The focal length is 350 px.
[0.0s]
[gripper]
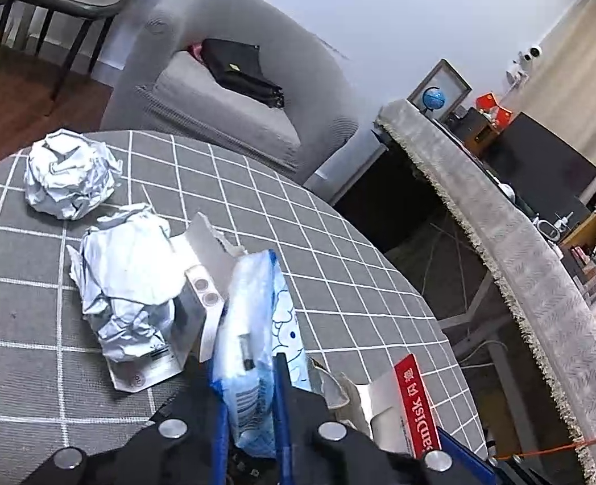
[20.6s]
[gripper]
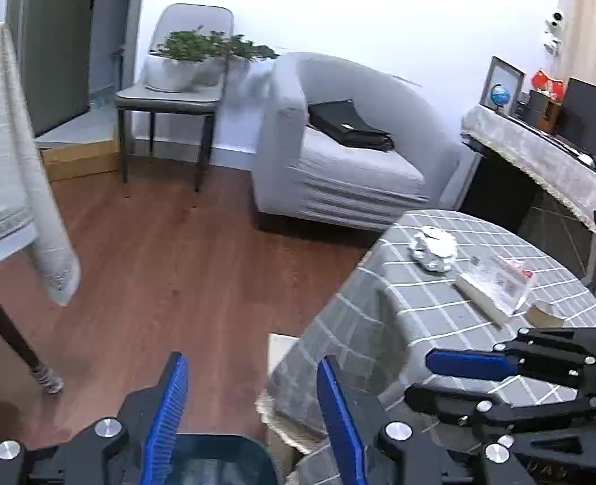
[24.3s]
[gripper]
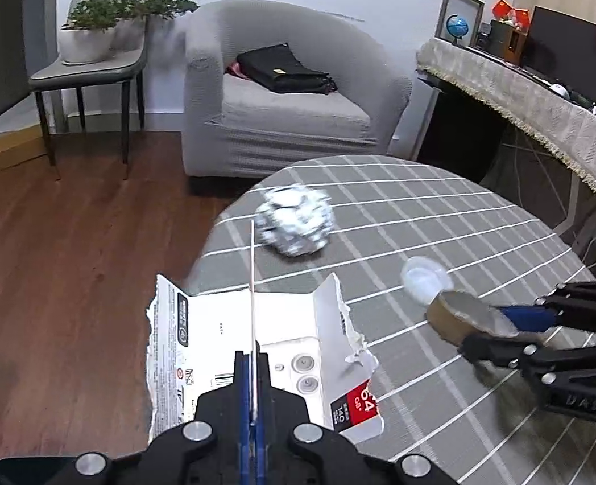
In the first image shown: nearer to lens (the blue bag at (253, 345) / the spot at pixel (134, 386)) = The blue bag at (253, 345)
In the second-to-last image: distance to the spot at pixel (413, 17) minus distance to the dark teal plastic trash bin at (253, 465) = 39.4 in
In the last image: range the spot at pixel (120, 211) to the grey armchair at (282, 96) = 25.7 in
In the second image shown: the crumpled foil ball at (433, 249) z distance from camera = 13.4 in
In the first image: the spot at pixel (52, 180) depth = 5.5 in
